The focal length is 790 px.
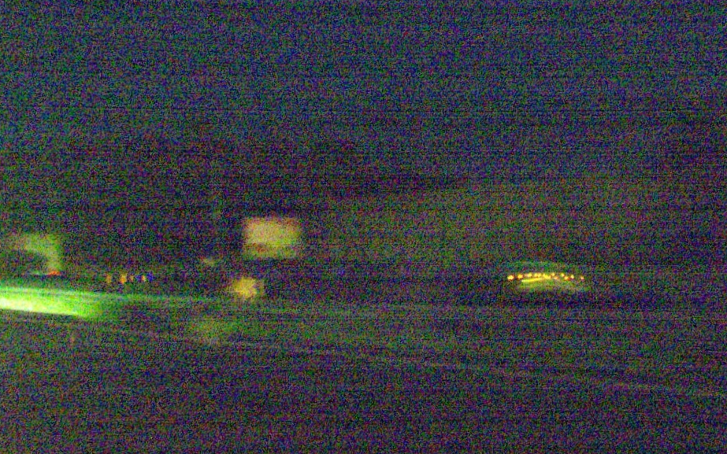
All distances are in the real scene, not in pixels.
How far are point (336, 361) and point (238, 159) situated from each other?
54.7 metres

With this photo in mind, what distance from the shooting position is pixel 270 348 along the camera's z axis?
16.1m

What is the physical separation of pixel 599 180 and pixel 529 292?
2775cm

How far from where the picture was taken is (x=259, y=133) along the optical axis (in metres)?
68.4

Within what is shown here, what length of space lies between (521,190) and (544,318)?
107ft

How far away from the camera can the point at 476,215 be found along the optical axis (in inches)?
1846

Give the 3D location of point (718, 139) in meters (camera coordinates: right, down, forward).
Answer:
(18.63, -4.52, 39.36)

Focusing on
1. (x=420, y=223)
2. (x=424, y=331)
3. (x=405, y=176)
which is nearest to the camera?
(x=424, y=331)

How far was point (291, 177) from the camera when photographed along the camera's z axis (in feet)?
214

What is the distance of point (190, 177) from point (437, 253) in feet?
107

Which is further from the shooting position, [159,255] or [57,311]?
[159,255]

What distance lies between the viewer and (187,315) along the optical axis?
67.9ft

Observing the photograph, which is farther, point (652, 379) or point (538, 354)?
point (538, 354)

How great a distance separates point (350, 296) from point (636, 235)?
2617 cm

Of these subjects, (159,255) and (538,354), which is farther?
(159,255)

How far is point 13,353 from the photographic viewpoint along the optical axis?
1625 centimetres

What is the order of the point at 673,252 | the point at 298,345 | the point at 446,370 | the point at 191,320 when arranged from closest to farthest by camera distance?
the point at 446,370
the point at 298,345
the point at 191,320
the point at 673,252

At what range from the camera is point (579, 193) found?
1630 inches

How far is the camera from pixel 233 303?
1907 centimetres

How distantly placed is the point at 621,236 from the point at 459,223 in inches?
453

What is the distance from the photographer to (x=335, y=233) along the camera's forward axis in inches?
2264

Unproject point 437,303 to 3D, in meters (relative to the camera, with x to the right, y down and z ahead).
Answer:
(1.38, 1.37, 14.49)

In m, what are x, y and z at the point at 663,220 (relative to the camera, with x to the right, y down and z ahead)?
(14.94, -0.34, 37.61)
